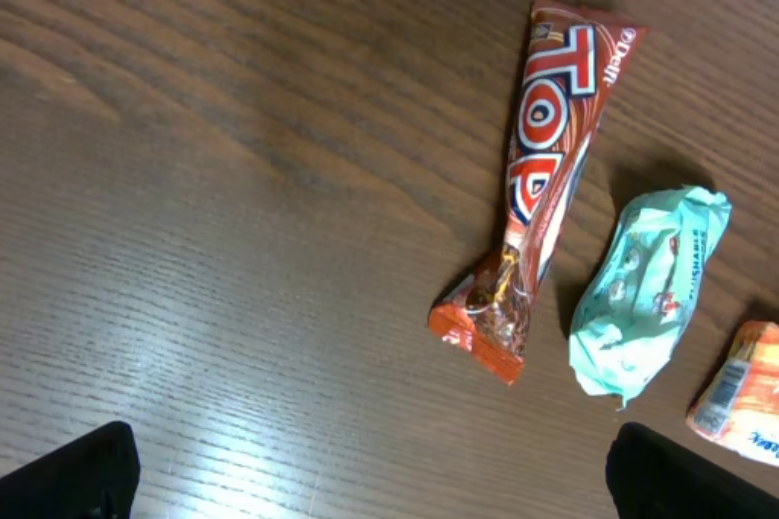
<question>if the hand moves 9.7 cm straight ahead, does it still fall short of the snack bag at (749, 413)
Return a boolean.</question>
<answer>true</answer>
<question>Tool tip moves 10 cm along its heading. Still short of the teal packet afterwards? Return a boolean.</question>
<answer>true</answer>
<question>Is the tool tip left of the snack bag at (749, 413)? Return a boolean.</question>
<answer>true</answer>
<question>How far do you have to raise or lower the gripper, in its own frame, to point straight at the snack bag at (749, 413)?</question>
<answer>12.1 cm down</answer>
